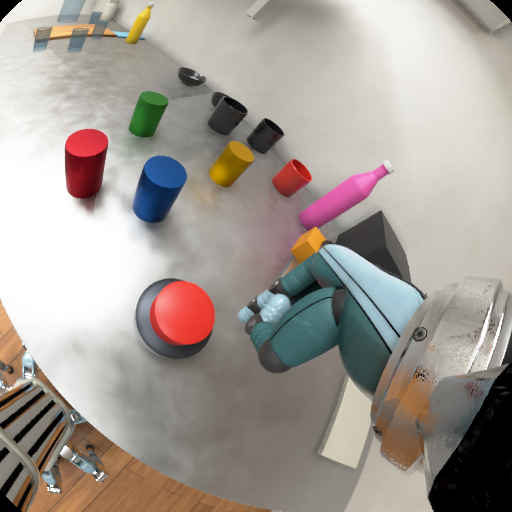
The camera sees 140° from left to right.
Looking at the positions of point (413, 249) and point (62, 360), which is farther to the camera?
point (413, 249)

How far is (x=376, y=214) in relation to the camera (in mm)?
605

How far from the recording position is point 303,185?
0.555 m

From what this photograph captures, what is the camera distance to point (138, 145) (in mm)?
339

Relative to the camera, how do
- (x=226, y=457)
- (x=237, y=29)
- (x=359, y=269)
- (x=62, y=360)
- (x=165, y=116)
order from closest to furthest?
1. (x=359, y=269)
2. (x=62, y=360)
3. (x=226, y=457)
4. (x=165, y=116)
5. (x=237, y=29)

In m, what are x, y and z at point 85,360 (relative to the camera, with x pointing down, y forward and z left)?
(0.123, 0.166, 0.200)

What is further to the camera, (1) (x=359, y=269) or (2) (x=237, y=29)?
(2) (x=237, y=29)

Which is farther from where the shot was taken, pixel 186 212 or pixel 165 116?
pixel 165 116

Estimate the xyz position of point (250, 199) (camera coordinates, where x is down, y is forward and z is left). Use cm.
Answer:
(-13.5, 48.6, 1.3)

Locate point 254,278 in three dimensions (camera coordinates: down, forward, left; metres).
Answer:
(0.042, 0.389, 0.003)

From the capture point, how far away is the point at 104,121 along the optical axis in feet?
0.987

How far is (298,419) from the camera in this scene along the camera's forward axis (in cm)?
30.3

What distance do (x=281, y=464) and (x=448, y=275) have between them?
866 millimetres

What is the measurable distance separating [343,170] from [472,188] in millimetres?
494

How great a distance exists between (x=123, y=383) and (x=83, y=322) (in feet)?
0.289

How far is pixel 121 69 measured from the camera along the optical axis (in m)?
0.392

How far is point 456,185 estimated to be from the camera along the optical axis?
0.441 m

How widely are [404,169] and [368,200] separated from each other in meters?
0.176

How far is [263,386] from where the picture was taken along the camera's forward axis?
0.298m

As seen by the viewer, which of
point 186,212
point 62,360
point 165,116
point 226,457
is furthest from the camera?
point 165,116

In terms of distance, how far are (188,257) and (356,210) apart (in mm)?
623

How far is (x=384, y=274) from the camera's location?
7.2 centimetres

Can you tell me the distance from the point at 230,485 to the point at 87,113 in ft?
2.448
